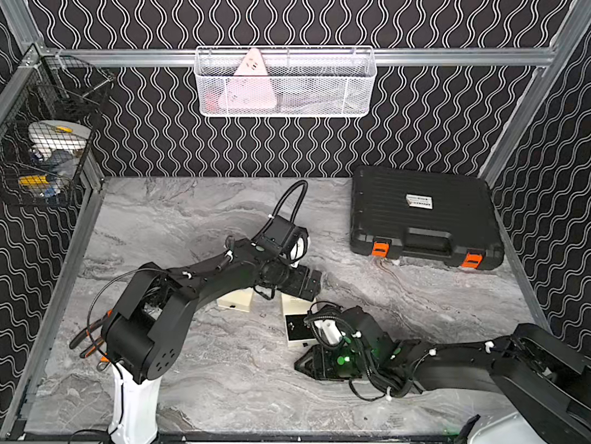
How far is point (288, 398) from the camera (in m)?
0.84
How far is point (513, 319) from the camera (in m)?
0.95
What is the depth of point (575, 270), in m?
0.89
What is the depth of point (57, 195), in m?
0.82
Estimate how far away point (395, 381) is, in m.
0.66
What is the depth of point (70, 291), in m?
1.02
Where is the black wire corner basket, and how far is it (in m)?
(35, 149), 0.845 m
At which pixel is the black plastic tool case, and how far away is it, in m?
(395, 214), 1.065 m
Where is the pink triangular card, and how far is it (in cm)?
(252, 88), 87.8 cm
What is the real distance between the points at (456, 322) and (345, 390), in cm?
31.2
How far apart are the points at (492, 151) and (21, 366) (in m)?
1.35
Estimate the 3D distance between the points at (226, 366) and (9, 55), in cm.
81.7
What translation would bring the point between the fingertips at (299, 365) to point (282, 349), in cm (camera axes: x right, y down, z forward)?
-3.6, -2.3, 3.4
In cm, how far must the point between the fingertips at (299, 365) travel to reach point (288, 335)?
6.8
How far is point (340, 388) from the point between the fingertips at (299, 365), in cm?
9.6
